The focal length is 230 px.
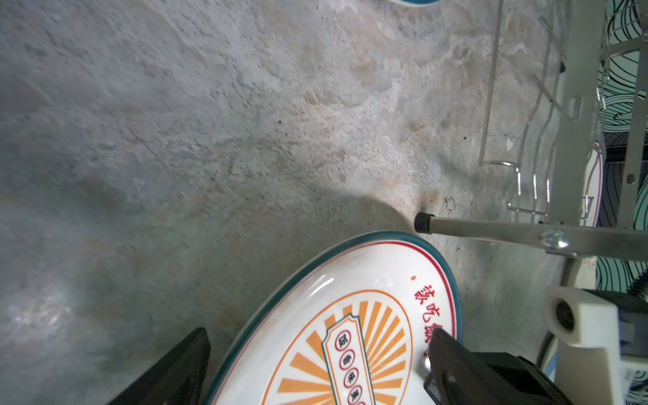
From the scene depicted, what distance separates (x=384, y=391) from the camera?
16.6cm

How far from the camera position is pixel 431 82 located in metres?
0.180

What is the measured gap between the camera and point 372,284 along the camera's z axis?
142mm

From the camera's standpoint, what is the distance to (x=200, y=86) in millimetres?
96

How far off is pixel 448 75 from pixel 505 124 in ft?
0.406

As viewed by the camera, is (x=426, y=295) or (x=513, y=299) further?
(x=513, y=299)

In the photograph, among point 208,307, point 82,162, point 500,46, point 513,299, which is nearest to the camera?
point 82,162

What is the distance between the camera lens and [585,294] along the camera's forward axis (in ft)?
0.517

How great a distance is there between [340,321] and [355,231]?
0.052 m

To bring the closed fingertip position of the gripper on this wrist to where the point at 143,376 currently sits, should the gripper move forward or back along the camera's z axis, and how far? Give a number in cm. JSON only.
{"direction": "back", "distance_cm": 2.8}

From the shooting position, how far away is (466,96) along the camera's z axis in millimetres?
209

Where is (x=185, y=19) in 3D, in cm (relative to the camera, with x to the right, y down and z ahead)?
(-5.4, -7.1, 9.1)

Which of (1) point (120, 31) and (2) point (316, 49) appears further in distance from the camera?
(2) point (316, 49)

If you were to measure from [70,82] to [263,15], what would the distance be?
79 mm

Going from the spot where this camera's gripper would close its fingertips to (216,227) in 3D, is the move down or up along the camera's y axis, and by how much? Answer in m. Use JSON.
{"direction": "up", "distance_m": 0.043}

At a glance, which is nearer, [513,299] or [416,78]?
[416,78]

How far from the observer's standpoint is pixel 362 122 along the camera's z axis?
0.145 metres

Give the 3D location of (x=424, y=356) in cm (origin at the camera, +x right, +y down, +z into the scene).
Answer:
(8.6, 11.4, 18.6)

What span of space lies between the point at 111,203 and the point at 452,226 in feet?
0.611

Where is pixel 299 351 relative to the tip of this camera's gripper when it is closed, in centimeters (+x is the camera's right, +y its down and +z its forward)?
(-1.0, 2.0, 2.6)

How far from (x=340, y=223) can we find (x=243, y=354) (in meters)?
0.080

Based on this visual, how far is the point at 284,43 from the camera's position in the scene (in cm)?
11.4

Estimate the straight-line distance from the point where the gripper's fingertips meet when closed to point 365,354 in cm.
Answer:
7.6

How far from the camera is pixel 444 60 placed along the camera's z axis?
18.7cm

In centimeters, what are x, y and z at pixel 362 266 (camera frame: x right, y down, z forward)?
(2.4, 3.1, 13.0)

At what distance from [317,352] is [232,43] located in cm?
15.1

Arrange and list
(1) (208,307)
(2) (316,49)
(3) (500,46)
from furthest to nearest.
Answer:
1. (3) (500,46)
2. (2) (316,49)
3. (1) (208,307)
